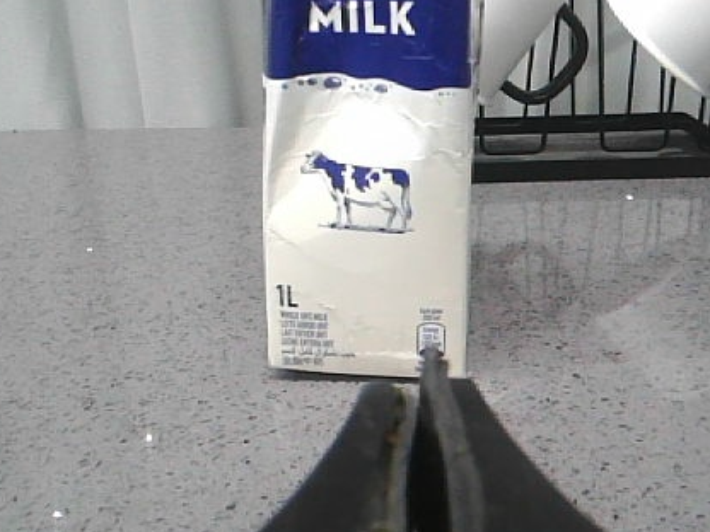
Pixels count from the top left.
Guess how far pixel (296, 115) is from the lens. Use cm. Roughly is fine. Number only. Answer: 28
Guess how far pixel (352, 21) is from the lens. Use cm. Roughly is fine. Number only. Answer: 27
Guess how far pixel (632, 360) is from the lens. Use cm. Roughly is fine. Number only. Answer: 32
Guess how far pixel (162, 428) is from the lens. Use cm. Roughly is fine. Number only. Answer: 30
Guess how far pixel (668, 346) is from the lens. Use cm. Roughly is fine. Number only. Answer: 33
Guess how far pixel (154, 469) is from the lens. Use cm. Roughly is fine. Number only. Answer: 27
